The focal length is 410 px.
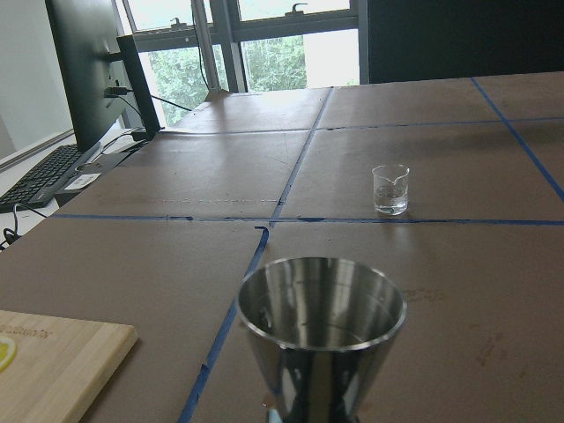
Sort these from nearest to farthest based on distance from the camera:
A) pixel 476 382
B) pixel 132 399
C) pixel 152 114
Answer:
pixel 476 382 < pixel 132 399 < pixel 152 114

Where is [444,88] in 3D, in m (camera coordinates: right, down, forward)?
(0.436, -0.338, 1.103)

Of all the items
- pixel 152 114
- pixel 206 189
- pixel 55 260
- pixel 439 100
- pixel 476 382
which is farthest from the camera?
pixel 152 114

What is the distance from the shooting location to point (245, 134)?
3.165ft

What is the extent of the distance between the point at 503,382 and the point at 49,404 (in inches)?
14.77

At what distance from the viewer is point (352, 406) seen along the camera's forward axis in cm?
17.9

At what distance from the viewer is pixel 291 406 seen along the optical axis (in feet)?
0.58

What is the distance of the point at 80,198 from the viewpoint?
29.55 inches

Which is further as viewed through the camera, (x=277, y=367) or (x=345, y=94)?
(x=345, y=94)

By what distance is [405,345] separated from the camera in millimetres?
376

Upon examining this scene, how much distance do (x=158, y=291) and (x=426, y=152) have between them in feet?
1.74

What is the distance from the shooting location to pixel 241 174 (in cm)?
76.5

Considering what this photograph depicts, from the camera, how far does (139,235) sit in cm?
61.0

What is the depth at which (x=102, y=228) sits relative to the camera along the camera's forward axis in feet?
2.11

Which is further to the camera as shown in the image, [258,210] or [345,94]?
[345,94]

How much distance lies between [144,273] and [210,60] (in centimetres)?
92.5

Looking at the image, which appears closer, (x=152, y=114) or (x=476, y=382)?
(x=476, y=382)

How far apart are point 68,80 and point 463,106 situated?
2.811ft

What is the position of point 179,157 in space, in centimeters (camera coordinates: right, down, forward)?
(-22.2, -12.2, 88.1)

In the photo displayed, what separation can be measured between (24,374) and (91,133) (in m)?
0.65

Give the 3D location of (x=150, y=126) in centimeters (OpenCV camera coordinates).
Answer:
(-36.1, -23.9, 111.9)

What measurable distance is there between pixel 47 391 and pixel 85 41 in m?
0.79

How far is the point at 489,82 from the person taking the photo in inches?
43.29
